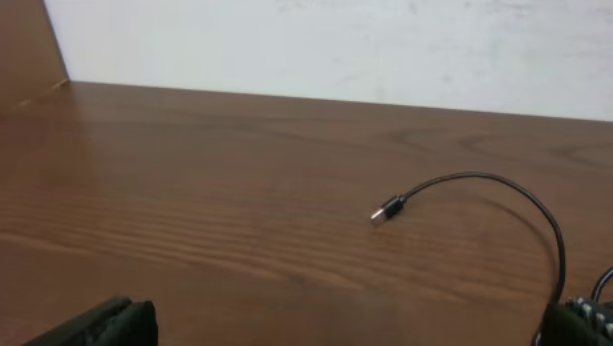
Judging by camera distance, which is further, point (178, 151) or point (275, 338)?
point (178, 151)

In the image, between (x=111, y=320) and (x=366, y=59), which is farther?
(x=366, y=59)

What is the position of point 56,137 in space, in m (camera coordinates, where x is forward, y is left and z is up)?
(0.550, 0.298, 0.043)

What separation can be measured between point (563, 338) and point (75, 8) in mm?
737

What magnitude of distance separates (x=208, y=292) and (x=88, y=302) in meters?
0.083

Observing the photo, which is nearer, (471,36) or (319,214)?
(319,214)

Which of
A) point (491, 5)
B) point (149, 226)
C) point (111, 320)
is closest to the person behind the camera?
point (111, 320)

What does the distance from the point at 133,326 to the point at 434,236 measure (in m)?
0.313

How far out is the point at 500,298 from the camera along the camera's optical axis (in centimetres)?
30.3

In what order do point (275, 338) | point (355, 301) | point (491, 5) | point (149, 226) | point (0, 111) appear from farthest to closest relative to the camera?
point (0, 111), point (491, 5), point (149, 226), point (355, 301), point (275, 338)

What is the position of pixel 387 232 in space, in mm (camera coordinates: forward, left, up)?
(373, -71, -52)

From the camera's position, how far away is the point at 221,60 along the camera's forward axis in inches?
25.14

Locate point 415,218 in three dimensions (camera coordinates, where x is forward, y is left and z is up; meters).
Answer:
(0.387, -0.100, -0.042)

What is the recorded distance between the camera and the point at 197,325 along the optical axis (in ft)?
0.991

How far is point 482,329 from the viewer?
282mm

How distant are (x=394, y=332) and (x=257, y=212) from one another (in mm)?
174

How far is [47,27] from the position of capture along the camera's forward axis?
2.188 ft

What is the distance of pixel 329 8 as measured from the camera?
0.561m

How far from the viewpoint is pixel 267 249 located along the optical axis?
0.363m

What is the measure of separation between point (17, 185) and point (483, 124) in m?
0.531

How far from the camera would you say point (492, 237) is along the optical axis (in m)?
0.359

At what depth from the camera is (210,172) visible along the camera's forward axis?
18.51 inches

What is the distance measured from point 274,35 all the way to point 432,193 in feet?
1.058
